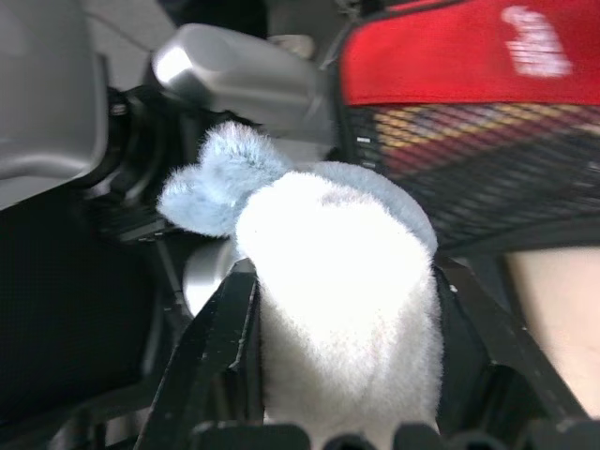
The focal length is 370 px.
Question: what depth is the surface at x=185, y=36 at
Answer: 0.320 m.

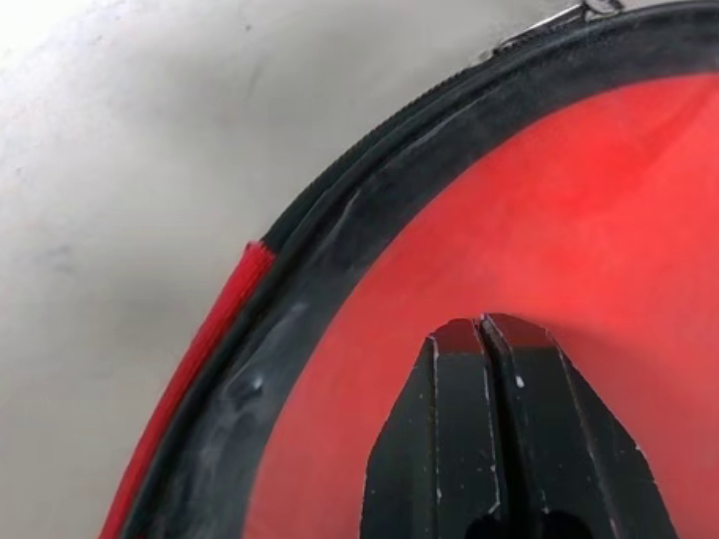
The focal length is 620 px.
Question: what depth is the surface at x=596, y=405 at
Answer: 0.071 m.

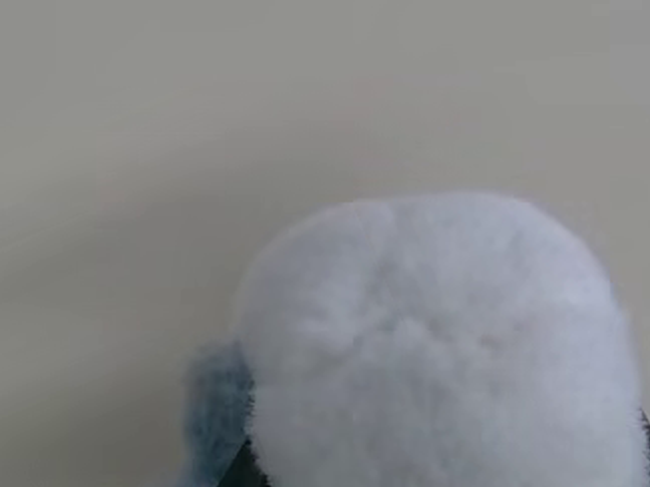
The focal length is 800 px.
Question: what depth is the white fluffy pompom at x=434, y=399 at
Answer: 0.065 m.

